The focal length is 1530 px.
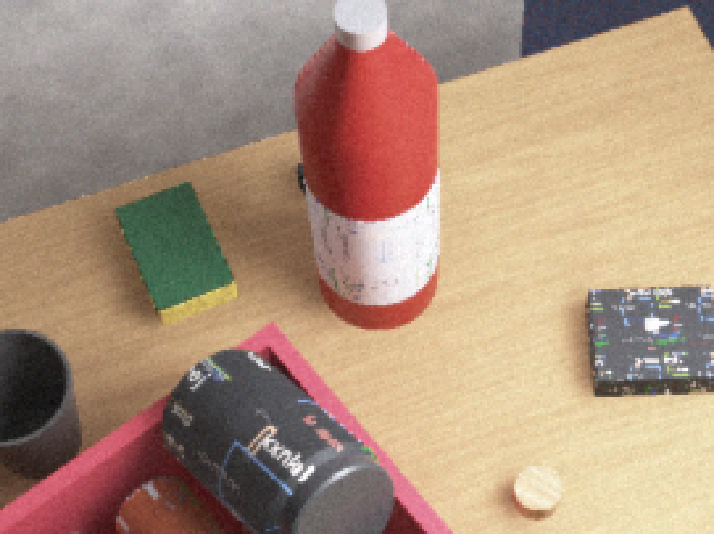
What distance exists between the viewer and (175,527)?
3.076ft

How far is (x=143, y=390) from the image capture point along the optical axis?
109.5cm

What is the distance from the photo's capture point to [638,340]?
3.493 ft

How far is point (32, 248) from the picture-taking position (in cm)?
115.7
